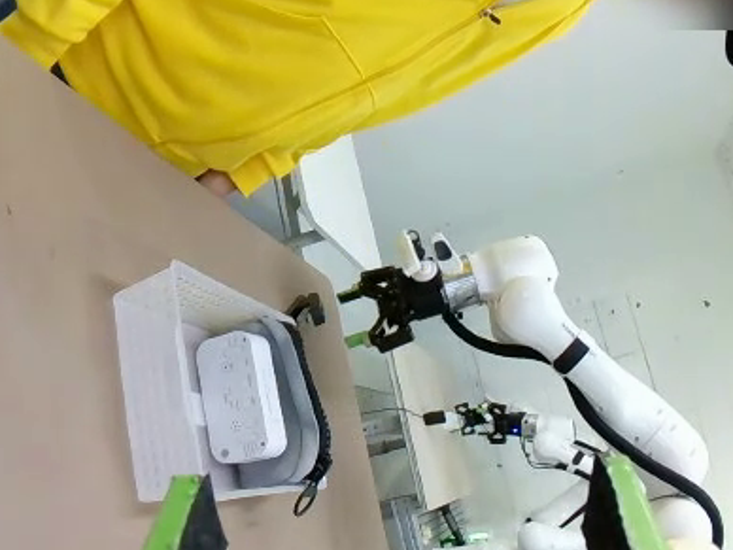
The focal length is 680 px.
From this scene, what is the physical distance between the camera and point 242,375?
0.70 m

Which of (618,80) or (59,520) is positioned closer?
(59,520)

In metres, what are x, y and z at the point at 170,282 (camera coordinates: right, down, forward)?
(-0.172, 0.006, 0.584)

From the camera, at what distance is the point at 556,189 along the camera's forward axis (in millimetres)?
3869

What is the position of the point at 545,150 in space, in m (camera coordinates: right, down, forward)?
(0.958, -0.673, 3.539)

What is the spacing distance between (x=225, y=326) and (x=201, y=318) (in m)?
0.05

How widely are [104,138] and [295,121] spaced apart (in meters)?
0.24

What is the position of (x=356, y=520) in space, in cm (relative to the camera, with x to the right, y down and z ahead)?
(-1.6, 39.0, 103.5)

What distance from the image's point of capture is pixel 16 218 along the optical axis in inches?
19.78

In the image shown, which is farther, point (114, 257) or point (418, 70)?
point (418, 70)

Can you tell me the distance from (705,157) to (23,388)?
4078mm

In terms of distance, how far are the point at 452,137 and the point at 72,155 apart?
9.525ft

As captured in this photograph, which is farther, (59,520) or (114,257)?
(114,257)

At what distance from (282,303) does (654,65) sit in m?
2.70

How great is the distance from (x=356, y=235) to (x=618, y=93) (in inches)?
81.51

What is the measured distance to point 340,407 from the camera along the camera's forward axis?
1143 mm

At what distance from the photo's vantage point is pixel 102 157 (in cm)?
66.0

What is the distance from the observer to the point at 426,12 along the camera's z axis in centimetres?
71.9

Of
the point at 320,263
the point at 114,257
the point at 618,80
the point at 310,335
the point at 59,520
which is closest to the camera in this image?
the point at 59,520

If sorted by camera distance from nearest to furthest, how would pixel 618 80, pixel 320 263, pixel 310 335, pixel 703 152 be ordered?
1. pixel 310 335
2. pixel 320 263
3. pixel 618 80
4. pixel 703 152

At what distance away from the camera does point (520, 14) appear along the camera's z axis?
0.76m

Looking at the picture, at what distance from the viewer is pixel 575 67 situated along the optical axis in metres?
2.99

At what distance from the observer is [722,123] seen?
3.43 meters
